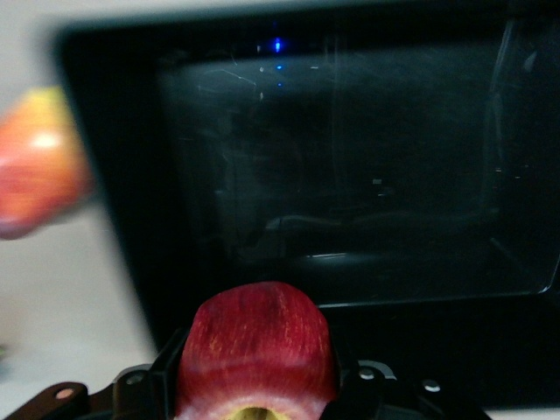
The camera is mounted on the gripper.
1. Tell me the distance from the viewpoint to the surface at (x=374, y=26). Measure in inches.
8.2
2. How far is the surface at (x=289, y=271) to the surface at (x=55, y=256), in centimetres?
20.2
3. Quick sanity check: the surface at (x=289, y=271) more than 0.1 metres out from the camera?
yep
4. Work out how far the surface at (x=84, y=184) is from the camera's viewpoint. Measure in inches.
8.2
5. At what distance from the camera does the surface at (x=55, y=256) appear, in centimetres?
29.0
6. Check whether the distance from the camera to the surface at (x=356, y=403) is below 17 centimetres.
yep
